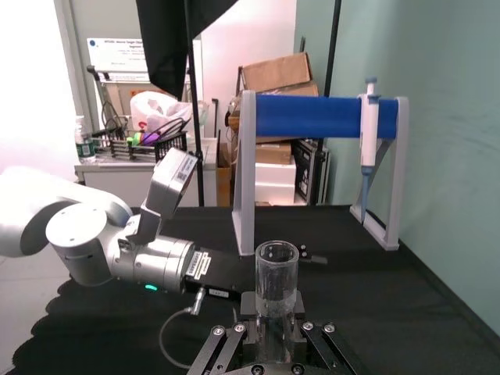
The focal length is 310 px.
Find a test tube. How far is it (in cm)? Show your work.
Position in the image: (276, 257)
Endpoints: (255, 301), (294, 301)
Size in pixels = 294 - 255 = 39 px
True size ~ 1.8 cm
Depth = focal length * true size / size in pixels = 310 * 1.8 / 39 = 14.3 cm
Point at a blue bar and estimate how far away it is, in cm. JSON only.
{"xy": [283, 116], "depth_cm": 51.5}
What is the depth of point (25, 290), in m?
1.454
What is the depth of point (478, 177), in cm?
75.6
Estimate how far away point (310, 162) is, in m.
1.666
